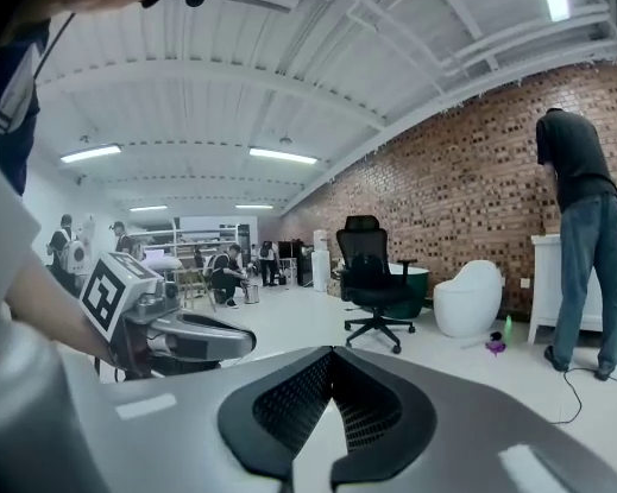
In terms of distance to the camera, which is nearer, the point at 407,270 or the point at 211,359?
the point at 211,359

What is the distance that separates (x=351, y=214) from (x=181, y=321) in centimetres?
323.8

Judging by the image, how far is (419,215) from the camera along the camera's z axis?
1985 millimetres

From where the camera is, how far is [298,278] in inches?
181.61

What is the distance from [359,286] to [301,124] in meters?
2.690

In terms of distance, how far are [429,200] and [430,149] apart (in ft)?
2.129

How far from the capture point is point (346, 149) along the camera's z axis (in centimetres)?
328.5

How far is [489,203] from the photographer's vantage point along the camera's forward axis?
122.3cm

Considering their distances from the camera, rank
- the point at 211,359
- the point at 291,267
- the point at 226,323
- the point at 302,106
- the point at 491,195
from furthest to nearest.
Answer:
1. the point at 291,267
2. the point at 302,106
3. the point at 491,195
4. the point at 226,323
5. the point at 211,359

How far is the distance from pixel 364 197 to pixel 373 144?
2.959ft

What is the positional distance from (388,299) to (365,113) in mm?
2577

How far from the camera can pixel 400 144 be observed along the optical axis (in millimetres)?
2176

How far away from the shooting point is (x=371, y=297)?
1.152 m

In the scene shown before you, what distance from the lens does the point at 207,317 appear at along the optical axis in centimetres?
21.4

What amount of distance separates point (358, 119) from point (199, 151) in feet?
8.921

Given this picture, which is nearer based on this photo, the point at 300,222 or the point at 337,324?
the point at 337,324

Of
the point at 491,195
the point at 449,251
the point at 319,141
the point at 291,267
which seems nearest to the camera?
the point at 491,195

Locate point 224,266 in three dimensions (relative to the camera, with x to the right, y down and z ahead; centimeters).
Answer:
(-149.1, 33.4, 306.9)

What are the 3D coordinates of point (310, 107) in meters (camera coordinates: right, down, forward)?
(-0.022, -2.011, 2.294)

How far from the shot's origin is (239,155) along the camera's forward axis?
3.188 meters

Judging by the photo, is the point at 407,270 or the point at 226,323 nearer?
the point at 226,323

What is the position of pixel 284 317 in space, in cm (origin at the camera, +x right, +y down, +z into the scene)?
(-31.6, 89.4, 217.4)

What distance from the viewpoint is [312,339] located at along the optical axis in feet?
4.874
